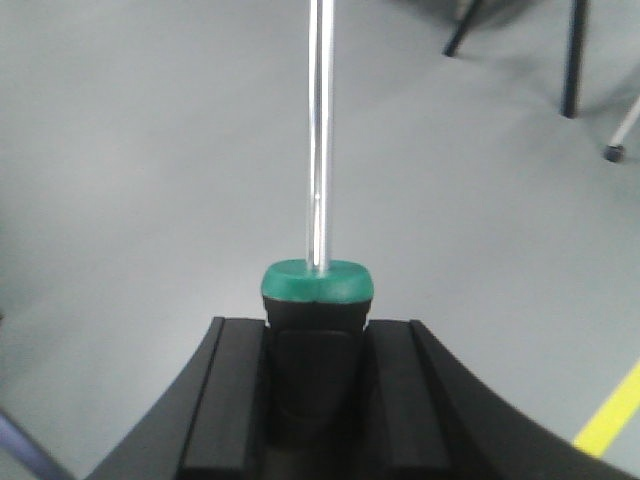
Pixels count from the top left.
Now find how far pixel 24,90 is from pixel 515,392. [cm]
around 204.4 centimeters
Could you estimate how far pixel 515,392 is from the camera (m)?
around 1.190 meters
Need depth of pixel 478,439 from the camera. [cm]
around 7.3 centimeters
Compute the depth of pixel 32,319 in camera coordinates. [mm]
around 1353 millimeters
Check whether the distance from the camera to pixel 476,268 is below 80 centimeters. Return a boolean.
false
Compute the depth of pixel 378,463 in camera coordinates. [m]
around 0.081 meters
